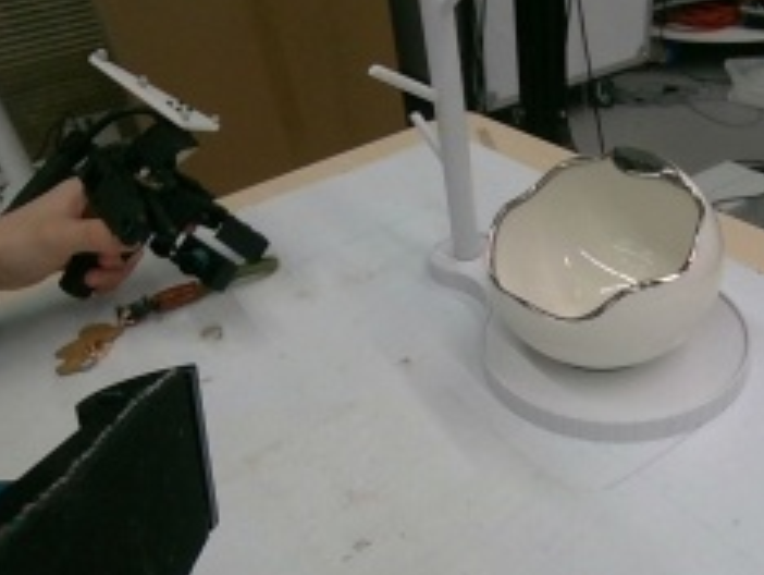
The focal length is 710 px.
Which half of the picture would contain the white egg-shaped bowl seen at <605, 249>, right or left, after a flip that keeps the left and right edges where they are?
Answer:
Right.
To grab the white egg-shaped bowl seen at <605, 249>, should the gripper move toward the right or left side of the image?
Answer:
Right.
